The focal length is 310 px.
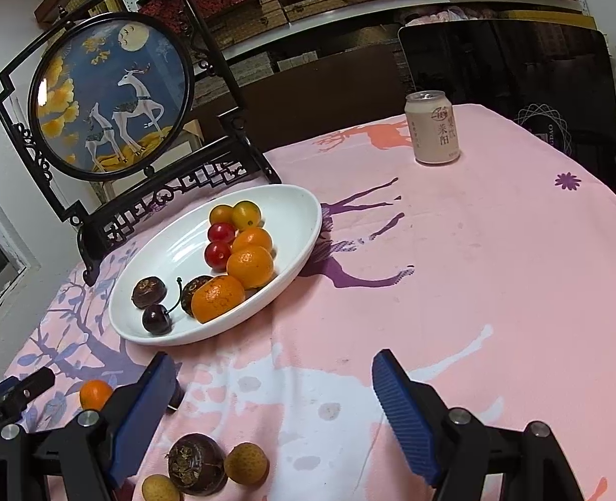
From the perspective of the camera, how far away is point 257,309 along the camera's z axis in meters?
0.234

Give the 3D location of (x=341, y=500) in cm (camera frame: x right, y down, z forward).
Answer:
(2.1, 12.8, 12.1)

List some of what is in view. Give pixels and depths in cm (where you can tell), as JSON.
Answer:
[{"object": "drink can", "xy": [432, 128], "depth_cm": 33.9}, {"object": "loose orange", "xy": [95, 394]}, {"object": "dark brown fruit", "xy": [198, 464], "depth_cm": 13.8}, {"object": "white oval plate", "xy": [295, 207], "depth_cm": 34.9}]

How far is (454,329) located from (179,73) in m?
0.520

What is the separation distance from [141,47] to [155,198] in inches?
10.95

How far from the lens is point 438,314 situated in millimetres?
199

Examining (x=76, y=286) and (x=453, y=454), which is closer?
(x=453, y=454)

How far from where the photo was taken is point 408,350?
0.186m

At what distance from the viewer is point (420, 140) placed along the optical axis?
361mm

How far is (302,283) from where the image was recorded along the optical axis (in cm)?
27.2

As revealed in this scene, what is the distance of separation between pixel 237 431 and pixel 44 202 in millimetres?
1489

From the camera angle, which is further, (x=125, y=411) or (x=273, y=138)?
(x=273, y=138)

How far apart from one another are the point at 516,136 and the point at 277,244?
1.268ft

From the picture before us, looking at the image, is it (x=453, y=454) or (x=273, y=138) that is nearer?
(x=453, y=454)

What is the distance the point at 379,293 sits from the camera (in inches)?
9.23

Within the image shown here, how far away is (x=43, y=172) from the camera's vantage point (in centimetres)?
39.5

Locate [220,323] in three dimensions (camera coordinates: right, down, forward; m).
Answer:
(-0.063, 0.053, 0.214)

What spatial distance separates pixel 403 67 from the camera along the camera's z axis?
3.090 feet
